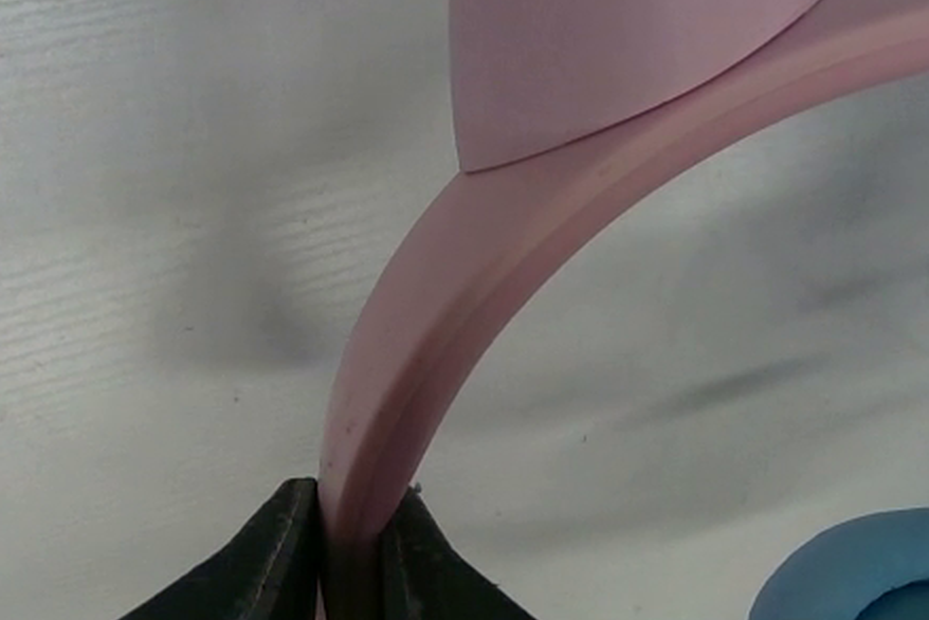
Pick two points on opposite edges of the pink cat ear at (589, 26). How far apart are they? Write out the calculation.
Physical size ≈ 3.8 cm
Edge pixels: (451, 26), (788, 26)
Apparent size = 788 - 451 = 337 px
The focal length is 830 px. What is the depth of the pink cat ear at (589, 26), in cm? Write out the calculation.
Depth = focal length * physical size / apparent size = 830 * 3.8 / 337 = 9.4 cm
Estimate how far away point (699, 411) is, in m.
0.287
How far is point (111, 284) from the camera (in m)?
0.224
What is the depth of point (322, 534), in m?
0.125
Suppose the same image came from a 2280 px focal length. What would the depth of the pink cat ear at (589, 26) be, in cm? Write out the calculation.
Depth = focal length * physical size / apparent size = 2280 * 3.8 / 337 = 25.7 cm
